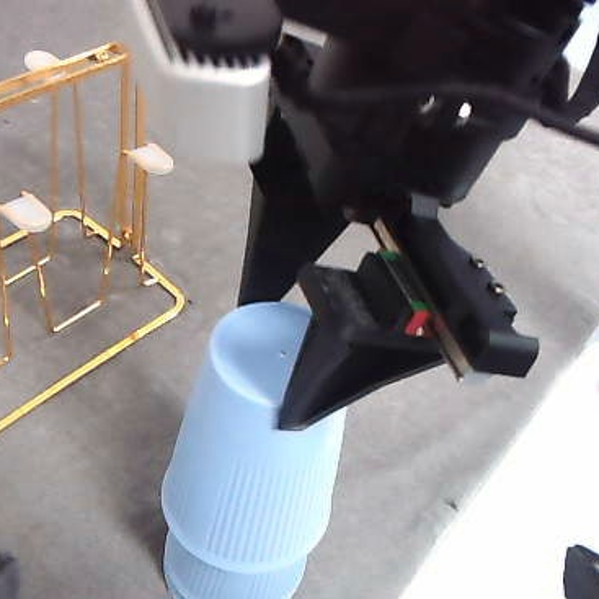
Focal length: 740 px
> What is the depth gap between the gripper fingertips and the ribbed blue plastic cup, along the approach direction only? Measure in meters. No need to be exact. Format: JSON
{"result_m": 0.18}
> how far sideways is the ribbed blue plastic cup from the tool tip
Measure in meters. No need to be exact. Format: JSON Count right as positive.
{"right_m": -0.02}
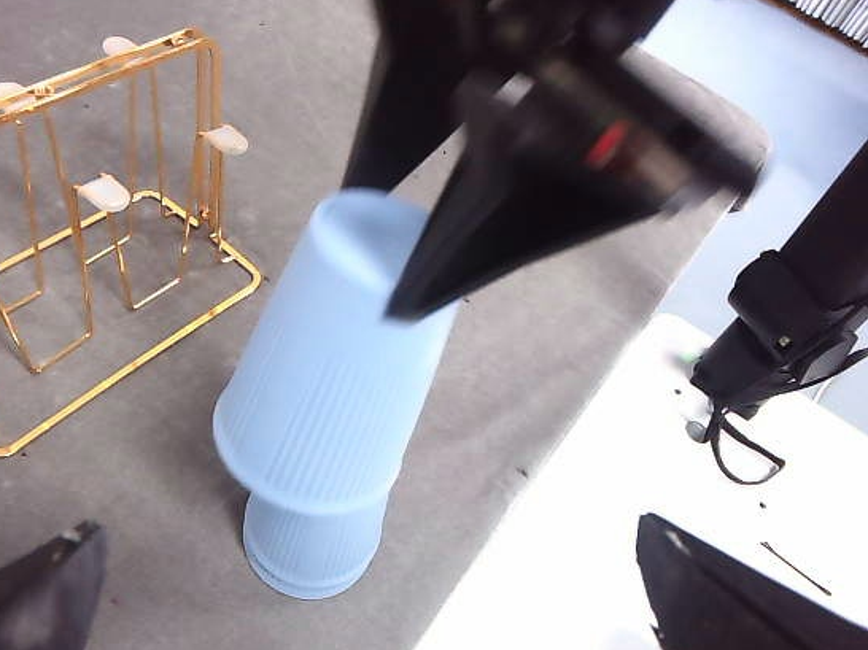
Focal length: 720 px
> What is the depth gap between the gripper fingertips and the ribbed blue plastic cup, along the approach direction only? Measure in meters. No need to be exact. Format: JSON
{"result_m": 0.15}
> how far sideways is the ribbed blue plastic cup from the tool tip
Measure in meters. No need to be exact. Format: JSON Positive means right.
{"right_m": -0.02}
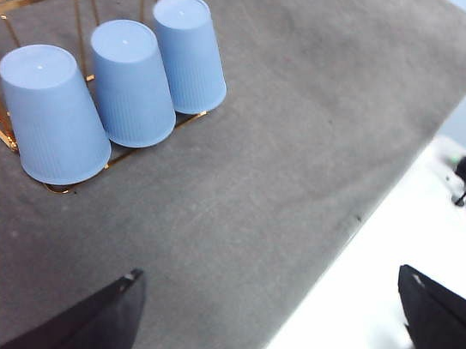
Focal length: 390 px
> What is the depth gap between the gripper fingertips and the cup near 63,145, along the approach direction only? Measure in meters. No need to be exact. Format: JSON
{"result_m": 0.23}
> how far sideways is the cup near 63,145 from the tool tip
Measure in meters. No need to be exact. Format: JSON Count right as positive.
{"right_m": -0.19}
